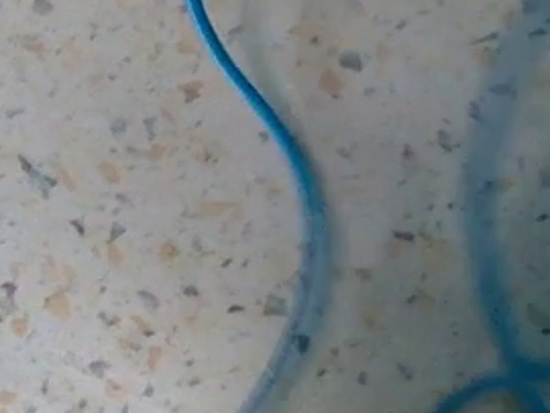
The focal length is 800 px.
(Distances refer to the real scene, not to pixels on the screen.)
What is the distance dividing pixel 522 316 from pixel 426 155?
0.022 m

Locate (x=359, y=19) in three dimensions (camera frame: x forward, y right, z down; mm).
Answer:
(95, 10, -22)

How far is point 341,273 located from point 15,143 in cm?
4.8

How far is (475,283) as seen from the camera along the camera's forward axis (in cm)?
9.3

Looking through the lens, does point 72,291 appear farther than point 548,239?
Yes

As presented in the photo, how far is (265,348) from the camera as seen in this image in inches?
4.01

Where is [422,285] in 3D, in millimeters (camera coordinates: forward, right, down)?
(95, 18, 10)

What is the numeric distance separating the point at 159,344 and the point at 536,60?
0.059 meters

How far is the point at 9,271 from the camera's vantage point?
0.370ft

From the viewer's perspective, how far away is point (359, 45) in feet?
0.311

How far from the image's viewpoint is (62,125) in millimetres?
108

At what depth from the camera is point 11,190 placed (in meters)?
0.112

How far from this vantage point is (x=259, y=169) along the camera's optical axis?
0.328 ft

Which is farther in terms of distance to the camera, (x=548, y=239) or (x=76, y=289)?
(x=76, y=289)

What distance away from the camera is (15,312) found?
11.3cm

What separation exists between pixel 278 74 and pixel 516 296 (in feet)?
0.129
